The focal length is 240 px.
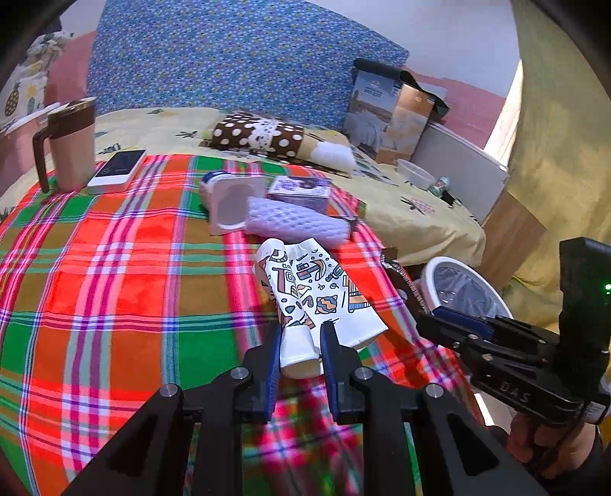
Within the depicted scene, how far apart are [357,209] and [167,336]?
1.675 ft

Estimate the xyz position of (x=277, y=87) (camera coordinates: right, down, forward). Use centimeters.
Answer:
(-14.7, -102.3, 103.7)

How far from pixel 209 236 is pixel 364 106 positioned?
1307 millimetres

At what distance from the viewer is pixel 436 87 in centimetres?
100.3

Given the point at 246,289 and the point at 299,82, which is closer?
the point at 246,289

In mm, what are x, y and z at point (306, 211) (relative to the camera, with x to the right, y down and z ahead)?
(3, -58, 237)

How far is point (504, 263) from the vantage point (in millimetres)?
815

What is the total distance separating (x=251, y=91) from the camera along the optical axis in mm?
1012

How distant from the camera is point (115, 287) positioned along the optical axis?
148 millimetres

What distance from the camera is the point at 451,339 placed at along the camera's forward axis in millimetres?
130

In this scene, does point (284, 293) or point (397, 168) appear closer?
point (284, 293)

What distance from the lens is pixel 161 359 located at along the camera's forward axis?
5.01 inches

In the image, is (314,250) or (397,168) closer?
(314,250)

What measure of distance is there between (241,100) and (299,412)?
1410 mm

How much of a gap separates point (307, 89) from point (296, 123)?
9.41 inches

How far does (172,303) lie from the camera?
6.31 inches

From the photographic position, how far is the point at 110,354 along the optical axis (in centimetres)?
11.3

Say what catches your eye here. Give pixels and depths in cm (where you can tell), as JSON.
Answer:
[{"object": "plaid blanket", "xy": [114, 267], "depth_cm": 15.9}, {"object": "dotted pillow", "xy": [259, 133], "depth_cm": 62.4}, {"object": "crushed patterned paper cup", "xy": [319, 293], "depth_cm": 14.5}, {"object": "mug", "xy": [72, 152]}]
